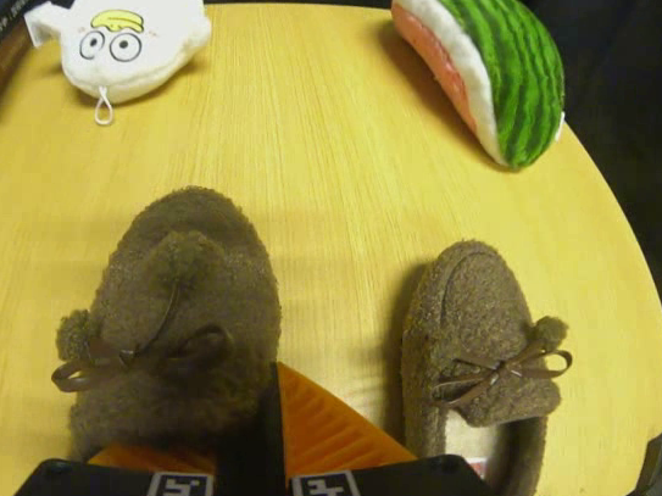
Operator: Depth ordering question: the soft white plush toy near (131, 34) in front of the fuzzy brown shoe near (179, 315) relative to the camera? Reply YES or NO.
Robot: NO
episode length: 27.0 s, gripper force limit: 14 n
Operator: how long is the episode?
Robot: 27.0 s
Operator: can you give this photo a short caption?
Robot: slippers and plush toys on a table
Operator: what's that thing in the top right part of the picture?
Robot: it's a plush watermelon slice.
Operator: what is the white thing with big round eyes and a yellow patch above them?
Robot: it's a soft white plush toy with a cartoon face.
